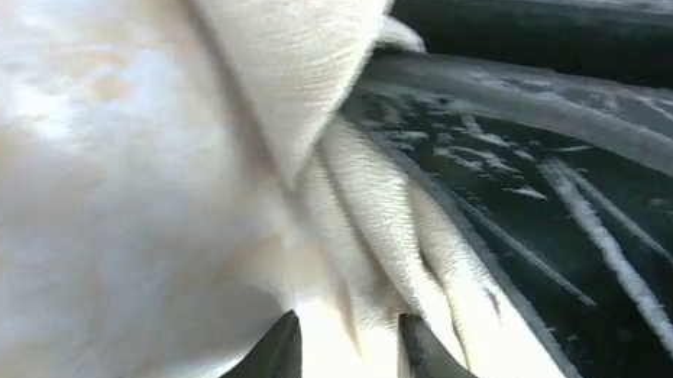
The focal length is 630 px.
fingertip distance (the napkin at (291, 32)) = 7.7 cm
